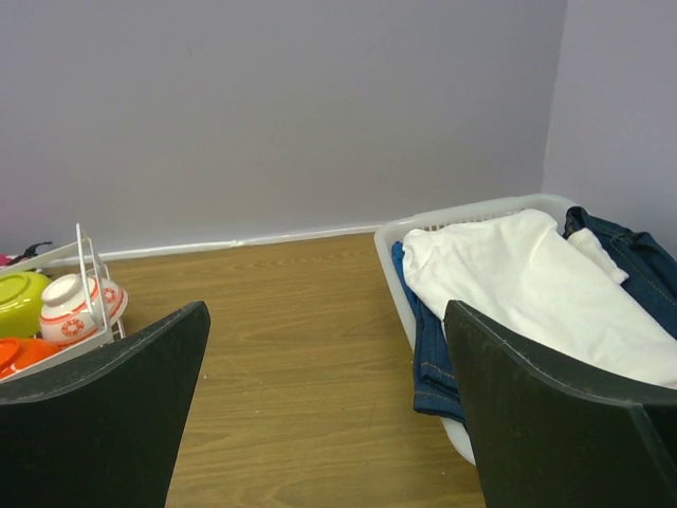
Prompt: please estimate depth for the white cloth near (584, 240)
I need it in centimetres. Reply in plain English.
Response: 44.8 cm.

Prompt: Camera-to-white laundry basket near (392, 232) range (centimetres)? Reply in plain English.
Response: About 54.7 cm.

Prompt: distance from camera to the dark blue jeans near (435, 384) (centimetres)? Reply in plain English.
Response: Depth: 32.7 cm.

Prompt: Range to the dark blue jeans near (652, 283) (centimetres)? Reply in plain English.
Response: It's about 39.2 cm away.

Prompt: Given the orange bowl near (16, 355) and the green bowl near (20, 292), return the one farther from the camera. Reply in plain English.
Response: The green bowl is further.

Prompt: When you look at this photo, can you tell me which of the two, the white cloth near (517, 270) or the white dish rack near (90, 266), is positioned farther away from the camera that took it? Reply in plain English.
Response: My answer is the white dish rack.

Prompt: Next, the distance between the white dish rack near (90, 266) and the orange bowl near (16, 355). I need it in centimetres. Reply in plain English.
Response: Estimated: 28.0 cm.

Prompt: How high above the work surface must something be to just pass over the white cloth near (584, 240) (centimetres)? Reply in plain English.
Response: Its top is 12.3 cm up.

